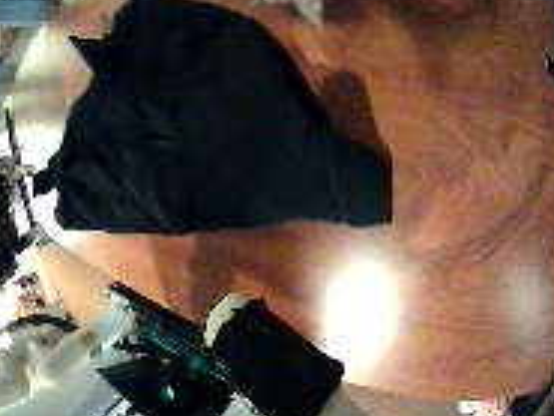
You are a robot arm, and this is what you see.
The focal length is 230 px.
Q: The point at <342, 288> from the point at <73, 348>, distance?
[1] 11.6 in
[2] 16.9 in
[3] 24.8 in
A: [3] 24.8 in
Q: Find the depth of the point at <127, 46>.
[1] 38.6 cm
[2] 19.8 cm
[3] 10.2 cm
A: [2] 19.8 cm
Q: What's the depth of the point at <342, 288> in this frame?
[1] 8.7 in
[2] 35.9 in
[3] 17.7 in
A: [1] 8.7 in
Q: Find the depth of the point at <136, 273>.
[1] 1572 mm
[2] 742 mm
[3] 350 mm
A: [3] 350 mm
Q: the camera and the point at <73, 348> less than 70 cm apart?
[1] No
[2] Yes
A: [2] Yes
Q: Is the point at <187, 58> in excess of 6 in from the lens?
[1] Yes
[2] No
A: [1] Yes
